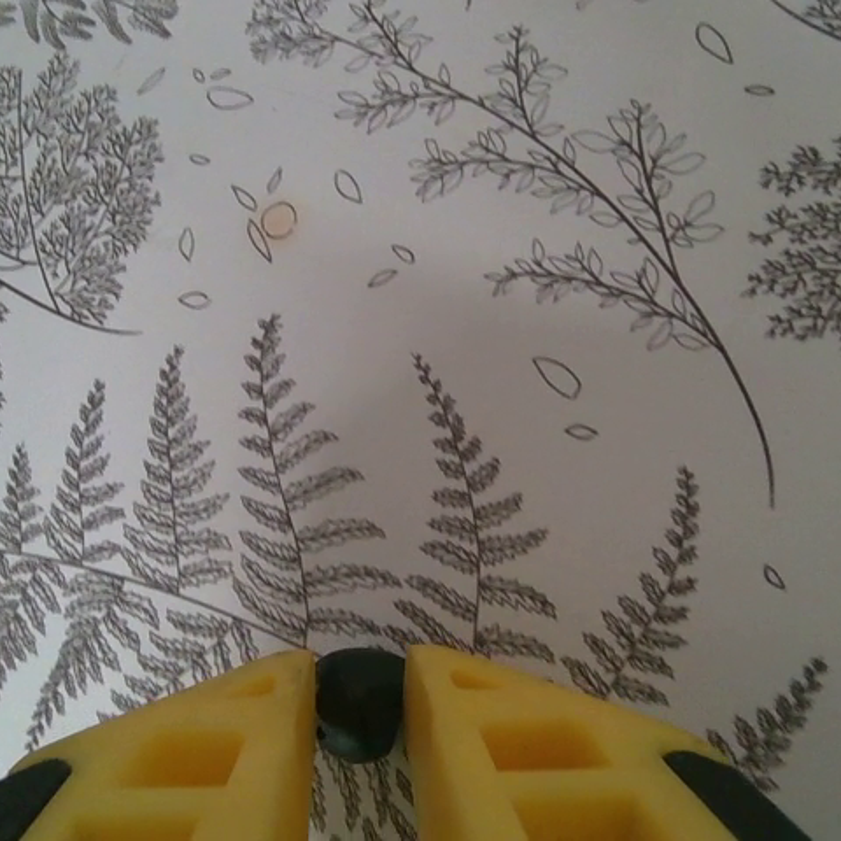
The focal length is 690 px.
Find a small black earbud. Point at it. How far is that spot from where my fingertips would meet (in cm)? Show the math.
Where the fingertips would meet: at (364, 680), depth ≈ 9.3 cm
Small black earbud: at (360, 705), depth ≈ 9.6 cm
Forward = object depth − fingertip depth = 9.6 − 9.3 = 0.3 cm
Right of the fingertips ≈ -0.1 cm
Down from the fingertips ≈ 0.5 cm
Straight-line distance = √(forward² + right² + down²) = √(0.3² + (-0.1)² + 0.5²) = 0.6 cm
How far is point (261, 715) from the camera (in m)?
0.072
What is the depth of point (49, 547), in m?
0.128
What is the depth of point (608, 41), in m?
0.114
